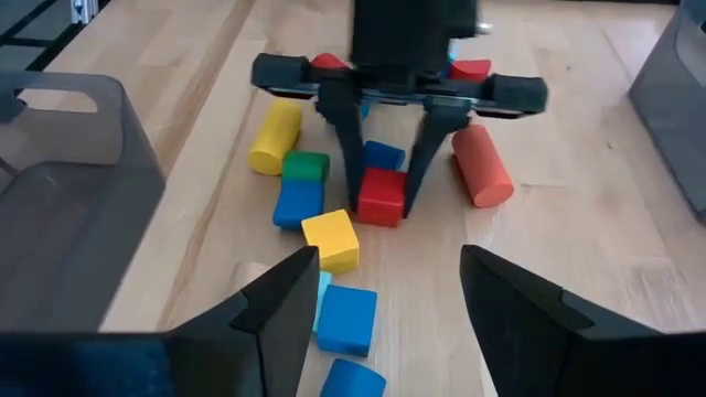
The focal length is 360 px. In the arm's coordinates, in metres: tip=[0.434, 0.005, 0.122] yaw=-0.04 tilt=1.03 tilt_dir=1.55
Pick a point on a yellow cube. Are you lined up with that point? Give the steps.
Yellow cube: pixel (329, 233)
Going straight down, the gripper lands at: (378, 365)
Offset right in the image ~ -0.030 m
Offset up in the image ~ 0.069 m
Image right, in the arm's axes = (cos(yaw), sin(yaw)) = (cos(-0.04), sin(-0.04)) = (0.999, -0.040)
Image up, in the arm's axes = (-sin(yaw), cos(yaw)) = (0.040, 0.999)
Move = offset right * image right + offset up * image up = -0.030 * (0.999, -0.040) + 0.069 * (0.040, 0.999) = (-0.027, 0.070) m
New position = tip + move = (0.434, 0.005) + (-0.027, 0.070) = (0.407, 0.075) m
Distance to move = sqrt((-0.027)**2 + 0.070**2) = 0.075 m
Lined up (within 0.02 m)? 0.075 >= 0.02, so no
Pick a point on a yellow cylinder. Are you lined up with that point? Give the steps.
Yellow cylinder: pixel (278, 133)
Going straight down, the gripper lands at: (378, 365)
Offset right in the image ~ -0.073 m
Offset up in the image ~ 0.160 m
Image right, in the arm's axes = (cos(yaw), sin(yaw)) = (cos(-0.04), sin(-0.04)) = (0.999, -0.040)
Image up, in the arm's axes = (-sin(yaw), cos(yaw)) = (0.040, 0.999)
Move = offset right * image right + offset up * image up = -0.073 * (0.999, -0.040) + 0.160 * (0.040, 0.999) = (-0.067, 0.163) m
New position = tip + move = (0.434, 0.005) + (-0.067, 0.163) = (0.367, 0.168) m
Distance to move = sqrt((-0.067)**2 + 0.163**2) = 0.176 m
Lined up (within 0.02 m)? 0.176 >= 0.02, so no
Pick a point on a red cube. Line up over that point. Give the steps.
Red cube: pixel (381, 199)
Going straight down, the gripper lands at: (378, 365)
Offset right in the image ~ 0.004 m
Offset up in the image ~ 0.096 m
Image right, in the arm's axes = (cos(yaw), sin(yaw)) = (cos(-0.04), sin(-0.04)) = (0.999, -0.040)
Image up, in the arm's axes = (-sin(yaw), cos(yaw)) = (0.040, 0.999)
Move = offset right * image right + offset up * image up = 0.004 * (0.999, -0.040) + 0.096 * (0.040, 0.999) = (0.008, 0.096) m
New position = tip + move = (0.434, 0.005) + (0.008, 0.096) = (0.442, 0.101) m
Distance to move = sqrt(0.008**2 + 0.096**2) = 0.096 m
Lined up before moving (within 0.02 m)? 0.096 >= 0.02, so no
